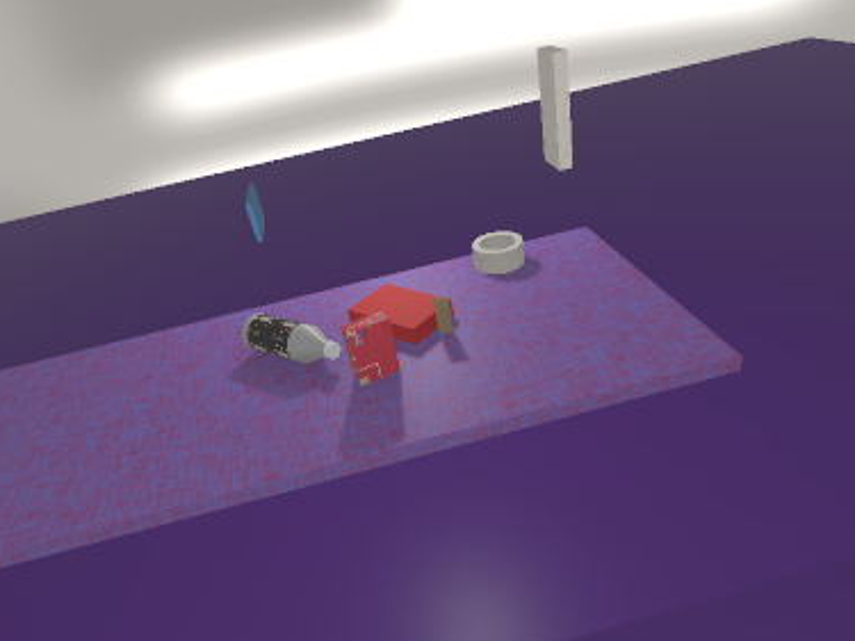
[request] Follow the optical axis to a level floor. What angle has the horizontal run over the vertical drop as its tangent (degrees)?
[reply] around 59°
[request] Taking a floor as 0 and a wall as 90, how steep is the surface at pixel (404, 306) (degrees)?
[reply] around 0°
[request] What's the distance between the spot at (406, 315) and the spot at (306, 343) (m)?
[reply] around 0.189 m
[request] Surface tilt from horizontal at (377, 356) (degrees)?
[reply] around 90°
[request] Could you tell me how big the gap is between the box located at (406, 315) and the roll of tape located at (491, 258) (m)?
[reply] around 0.162 m
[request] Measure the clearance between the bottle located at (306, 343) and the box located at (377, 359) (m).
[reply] around 0.046 m
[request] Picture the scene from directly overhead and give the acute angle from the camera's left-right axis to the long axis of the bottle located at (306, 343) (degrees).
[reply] around 33°
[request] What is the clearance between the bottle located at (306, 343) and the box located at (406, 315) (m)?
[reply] around 0.086 m
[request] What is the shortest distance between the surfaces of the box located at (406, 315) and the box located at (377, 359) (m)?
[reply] around 0.056 m
